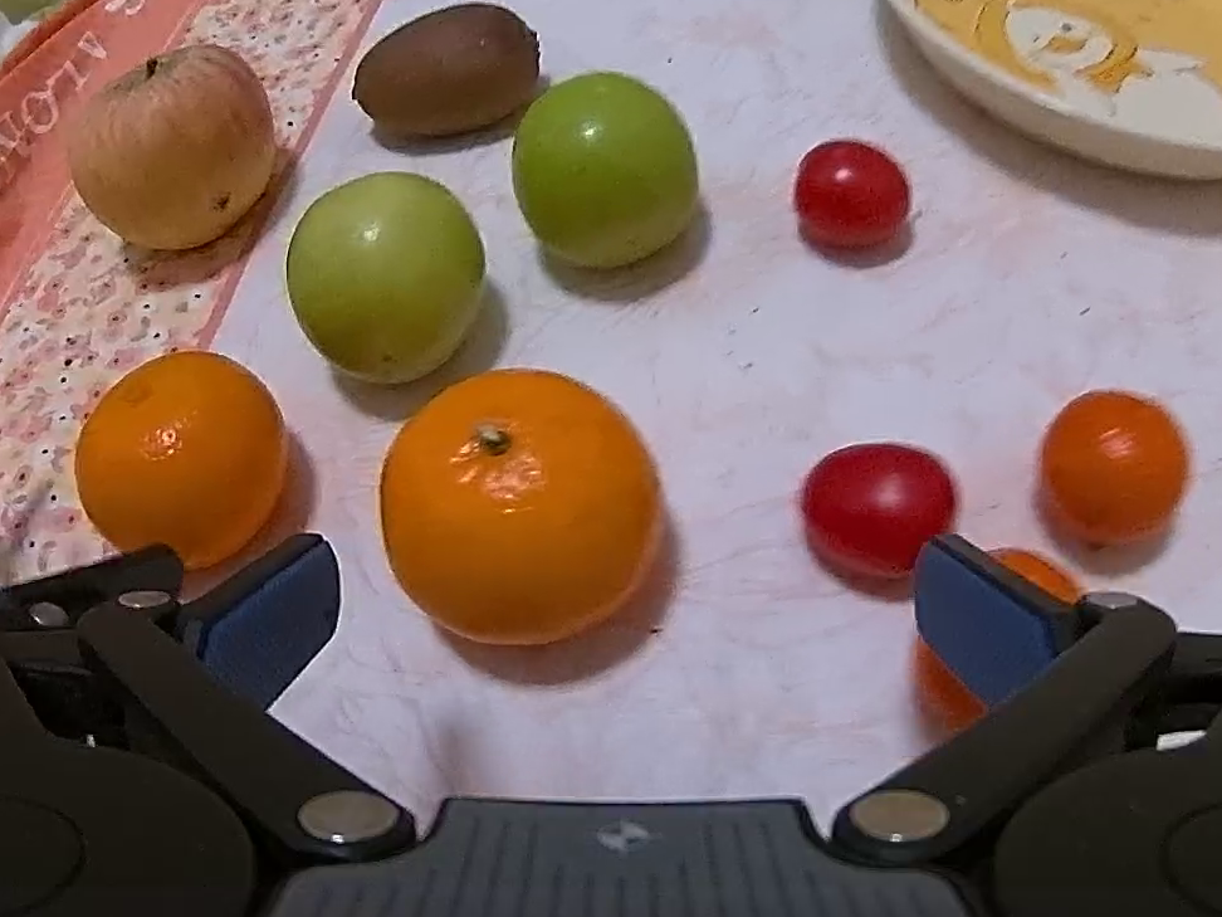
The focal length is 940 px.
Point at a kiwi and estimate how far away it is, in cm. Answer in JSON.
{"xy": [463, 68], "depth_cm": 30.3}
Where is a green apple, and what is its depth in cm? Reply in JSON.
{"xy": [386, 261], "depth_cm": 23.1}
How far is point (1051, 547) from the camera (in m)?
0.202
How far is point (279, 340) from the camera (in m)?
0.277
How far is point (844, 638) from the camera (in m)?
0.197
